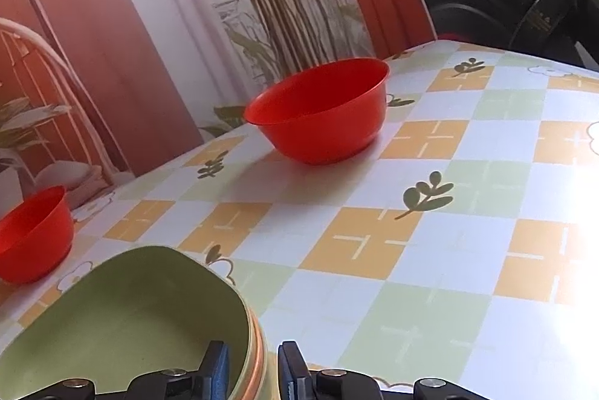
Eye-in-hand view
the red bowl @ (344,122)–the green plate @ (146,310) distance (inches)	7
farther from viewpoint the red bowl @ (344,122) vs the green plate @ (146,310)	red bowl
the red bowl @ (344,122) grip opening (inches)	4
